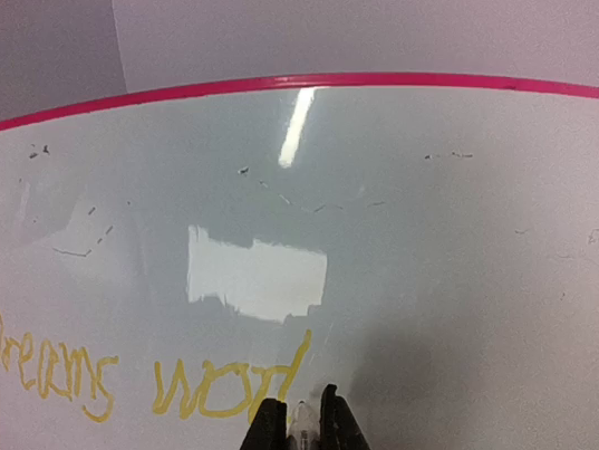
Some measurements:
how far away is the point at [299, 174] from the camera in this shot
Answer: ~0.151 m
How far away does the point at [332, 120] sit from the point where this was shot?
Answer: ~0.150 m
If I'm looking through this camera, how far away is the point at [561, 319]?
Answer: ~0.135 m
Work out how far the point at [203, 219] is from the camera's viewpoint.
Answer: ~0.156 m
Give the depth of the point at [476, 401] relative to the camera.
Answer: ~0.138 m
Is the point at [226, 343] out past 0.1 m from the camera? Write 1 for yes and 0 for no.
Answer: 1
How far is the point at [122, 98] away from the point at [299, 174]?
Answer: ~0.093 m
